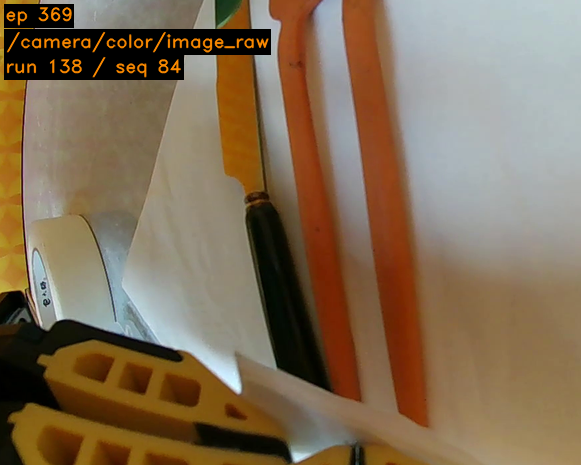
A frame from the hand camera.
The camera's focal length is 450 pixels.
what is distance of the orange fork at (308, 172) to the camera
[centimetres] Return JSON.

{"estimate_cm": 11.3}

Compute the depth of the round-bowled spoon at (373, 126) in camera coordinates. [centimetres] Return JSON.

{"estimate_cm": 9.6}

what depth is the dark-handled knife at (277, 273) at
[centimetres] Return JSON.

{"estimate_cm": 12.3}

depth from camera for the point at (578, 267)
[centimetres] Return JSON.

{"estimate_cm": 7.0}

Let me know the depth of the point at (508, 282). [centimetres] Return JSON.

{"estimate_cm": 8.1}

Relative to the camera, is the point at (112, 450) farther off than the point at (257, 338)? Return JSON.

{"estimate": false}

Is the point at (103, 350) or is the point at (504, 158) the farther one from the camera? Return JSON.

{"estimate": "point at (103, 350)"}

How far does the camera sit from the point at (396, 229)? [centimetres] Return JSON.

{"estimate_cm": 9.7}

